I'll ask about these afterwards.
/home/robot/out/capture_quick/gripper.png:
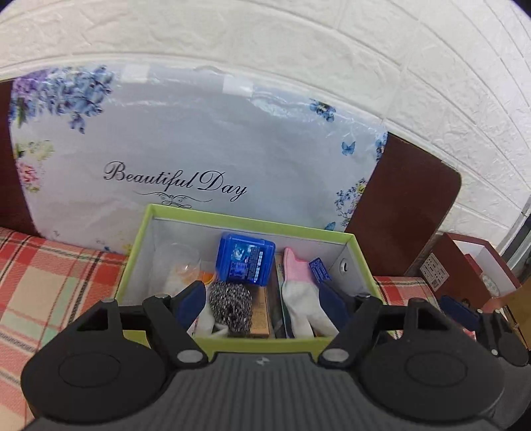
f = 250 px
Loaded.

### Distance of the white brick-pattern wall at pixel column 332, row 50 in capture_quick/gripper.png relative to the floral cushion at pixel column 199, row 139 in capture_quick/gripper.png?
0.176 meters.

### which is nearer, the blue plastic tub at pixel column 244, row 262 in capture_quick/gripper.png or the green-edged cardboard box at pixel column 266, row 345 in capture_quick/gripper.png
The green-edged cardboard box.

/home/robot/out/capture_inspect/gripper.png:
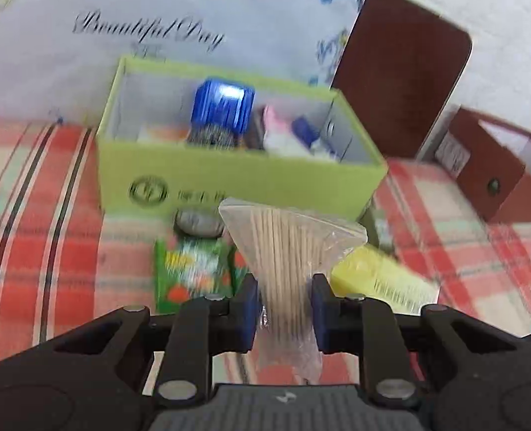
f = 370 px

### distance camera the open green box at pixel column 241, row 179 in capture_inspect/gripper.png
0.329 meters.

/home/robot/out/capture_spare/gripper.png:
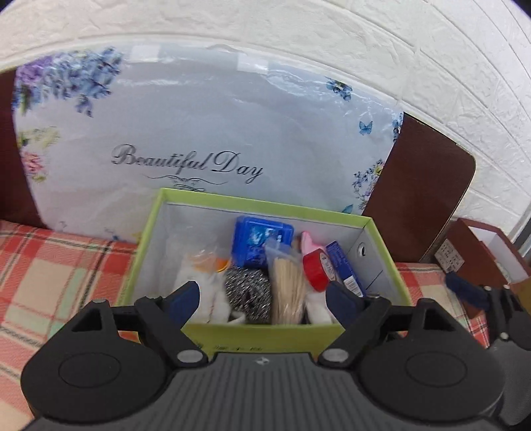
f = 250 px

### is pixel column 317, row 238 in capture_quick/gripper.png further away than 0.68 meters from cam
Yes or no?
No.

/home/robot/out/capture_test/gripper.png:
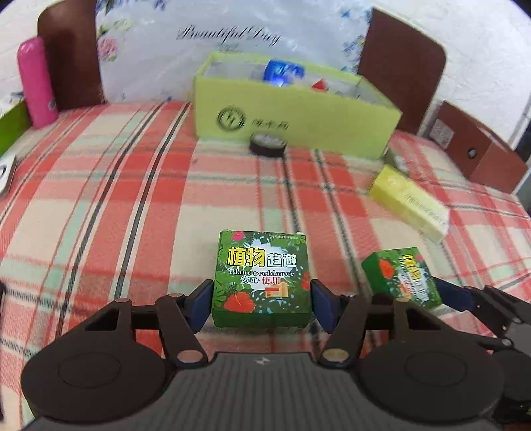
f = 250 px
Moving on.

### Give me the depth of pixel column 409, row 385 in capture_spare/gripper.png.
0.043 meters.

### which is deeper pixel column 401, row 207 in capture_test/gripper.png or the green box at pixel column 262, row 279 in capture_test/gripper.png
Pixel column 401, row 207 in capture_test/gripper.png.

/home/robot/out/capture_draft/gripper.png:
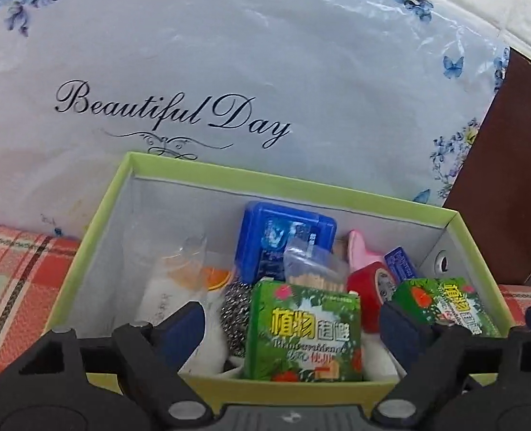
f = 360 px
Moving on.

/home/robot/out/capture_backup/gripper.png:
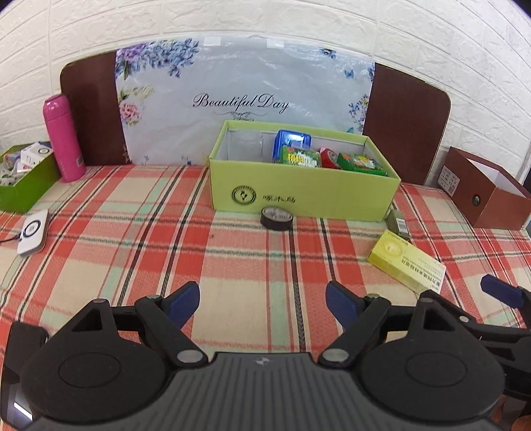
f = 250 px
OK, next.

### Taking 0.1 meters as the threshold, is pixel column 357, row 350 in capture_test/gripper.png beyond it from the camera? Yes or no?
No.

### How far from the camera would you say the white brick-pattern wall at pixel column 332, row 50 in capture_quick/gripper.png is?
0.211 meters.

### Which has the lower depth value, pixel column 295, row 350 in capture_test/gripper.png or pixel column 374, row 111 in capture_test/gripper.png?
Pixel column 295, row 350 in capture_test/gripper.png.

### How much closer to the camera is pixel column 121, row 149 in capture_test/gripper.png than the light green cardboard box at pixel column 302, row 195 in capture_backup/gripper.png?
0.070 meters.

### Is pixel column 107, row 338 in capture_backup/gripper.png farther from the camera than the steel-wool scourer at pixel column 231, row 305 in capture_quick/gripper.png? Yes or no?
No.

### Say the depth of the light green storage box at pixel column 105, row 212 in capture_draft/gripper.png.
0.200 meters.

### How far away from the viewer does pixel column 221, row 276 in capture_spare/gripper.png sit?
0.278 meters.

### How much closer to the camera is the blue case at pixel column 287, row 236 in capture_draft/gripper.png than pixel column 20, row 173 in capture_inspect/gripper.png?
0.100 meters.

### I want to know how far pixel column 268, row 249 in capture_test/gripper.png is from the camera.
0.160 meters.

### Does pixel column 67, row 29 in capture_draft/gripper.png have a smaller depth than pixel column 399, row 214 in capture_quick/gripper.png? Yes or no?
Yes.

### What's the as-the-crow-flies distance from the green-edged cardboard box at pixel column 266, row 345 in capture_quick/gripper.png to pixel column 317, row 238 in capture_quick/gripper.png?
0.179 meters.

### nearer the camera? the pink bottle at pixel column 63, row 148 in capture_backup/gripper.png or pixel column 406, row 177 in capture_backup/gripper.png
The pink bottle at pixel column 63, row 148 in capture_backup/gripper.png.

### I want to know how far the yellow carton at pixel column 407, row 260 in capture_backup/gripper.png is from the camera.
0.299 meters.

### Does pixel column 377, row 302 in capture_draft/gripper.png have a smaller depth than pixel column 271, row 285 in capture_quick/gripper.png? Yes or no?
Yes.

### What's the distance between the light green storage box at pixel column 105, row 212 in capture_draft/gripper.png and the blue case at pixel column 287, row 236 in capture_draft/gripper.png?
0.114 meters.

